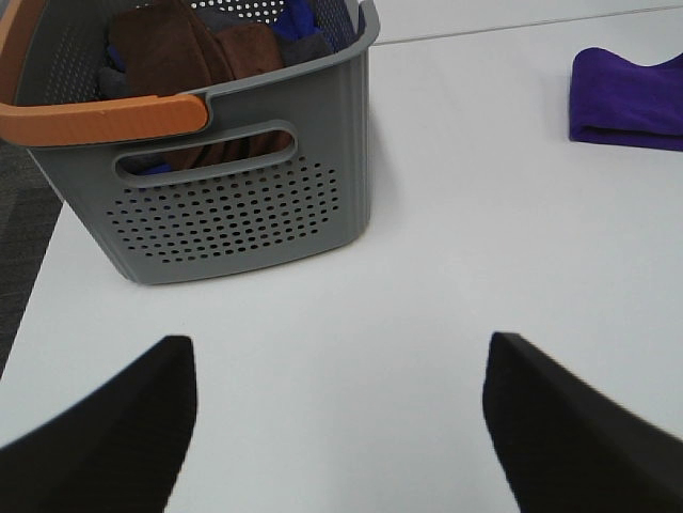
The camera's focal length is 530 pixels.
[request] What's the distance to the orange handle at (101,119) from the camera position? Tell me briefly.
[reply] 32 cm, roughly.
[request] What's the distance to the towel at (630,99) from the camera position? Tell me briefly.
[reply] 57 cm, roughly.
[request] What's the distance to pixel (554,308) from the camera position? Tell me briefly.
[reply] 43 cm, roughly.
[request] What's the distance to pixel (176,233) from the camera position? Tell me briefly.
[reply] 42 cm, roughly.
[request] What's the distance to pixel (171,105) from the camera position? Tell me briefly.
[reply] 32 cm, roughly.
